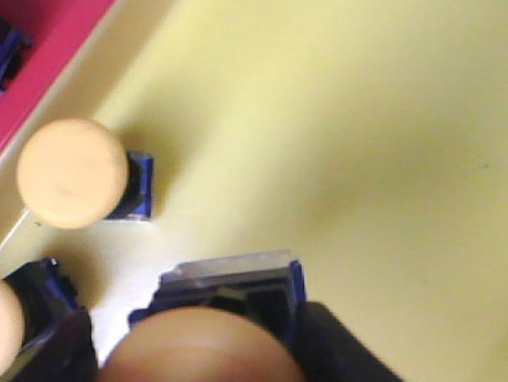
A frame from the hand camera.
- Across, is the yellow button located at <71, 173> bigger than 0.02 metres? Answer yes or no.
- yes
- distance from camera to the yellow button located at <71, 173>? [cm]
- 22 centimetres
